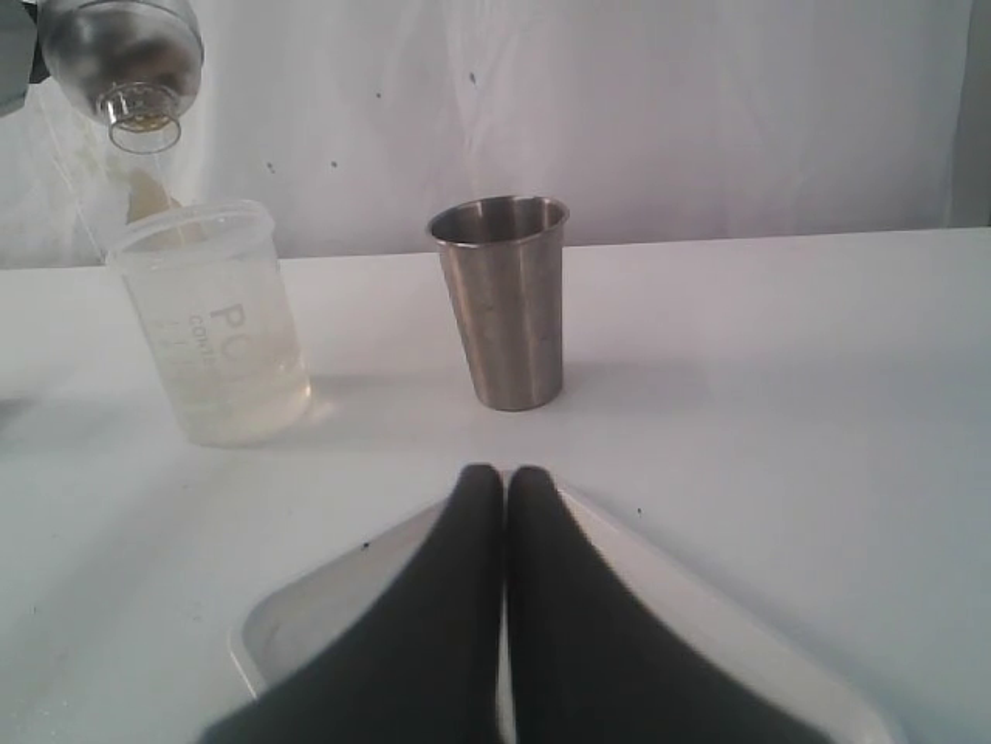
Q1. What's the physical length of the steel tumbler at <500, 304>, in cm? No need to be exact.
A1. 14 cm

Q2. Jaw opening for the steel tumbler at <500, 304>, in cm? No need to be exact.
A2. 7 cm

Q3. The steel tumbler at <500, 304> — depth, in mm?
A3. 456 mm

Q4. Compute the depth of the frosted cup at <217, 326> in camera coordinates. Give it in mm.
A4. 470 mm

